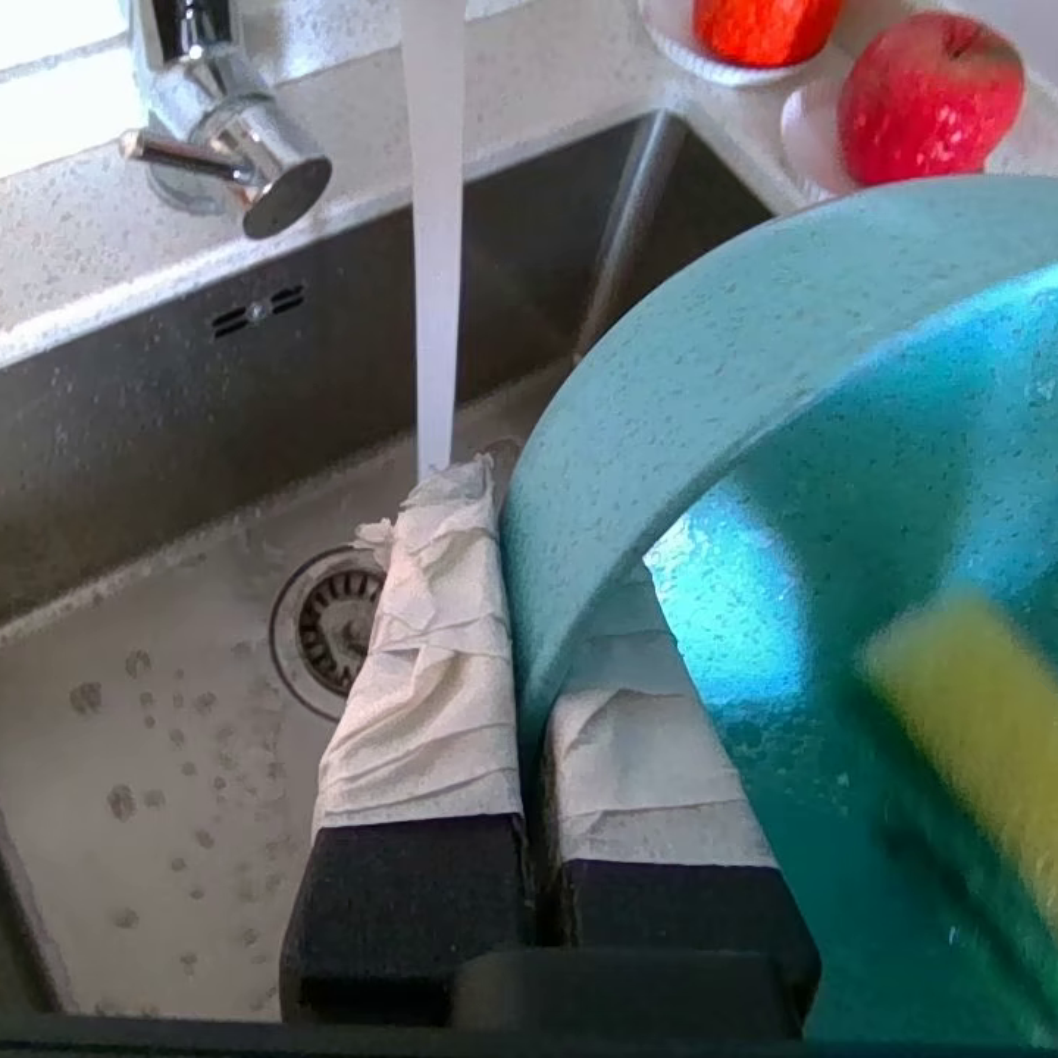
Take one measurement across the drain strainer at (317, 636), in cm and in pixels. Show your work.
Physical size: about 10.3 cm
Opposite edges: (302, 703), (338, 549)
Size in pixels = sqrt((338 - 302)^2 + (703 - 549)^2) = 158 px
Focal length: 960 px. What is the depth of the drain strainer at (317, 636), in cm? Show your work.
Depth = focal length * physical size / size in pixels = 960 * 10.3 / 158 = 62.6 cm
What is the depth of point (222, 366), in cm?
49.0
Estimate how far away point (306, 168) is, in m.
0.374
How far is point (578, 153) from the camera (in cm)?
50.3
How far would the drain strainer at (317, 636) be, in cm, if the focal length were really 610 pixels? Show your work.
Depth = focal length * physical size / size in pixels = 610 * 10.3 / 158 = 39.8 cm
